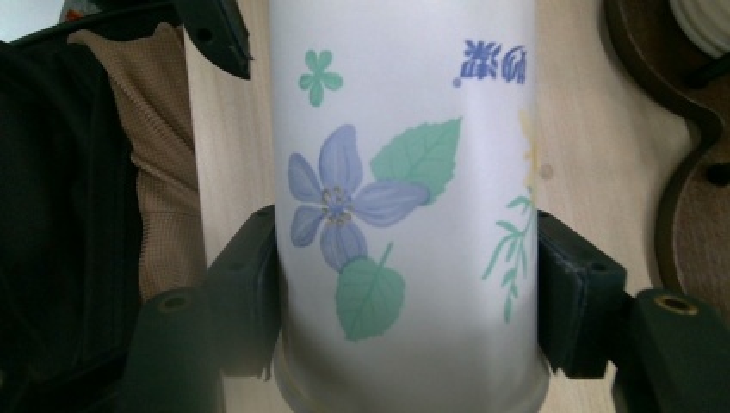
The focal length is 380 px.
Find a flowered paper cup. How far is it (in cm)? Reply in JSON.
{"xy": [403, 74], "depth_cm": 5.0}
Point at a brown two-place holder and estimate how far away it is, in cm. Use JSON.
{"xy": [661, 59], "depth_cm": 14.4}
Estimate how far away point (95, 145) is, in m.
0.235
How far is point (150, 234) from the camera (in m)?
0.234
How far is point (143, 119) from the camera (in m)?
0.254
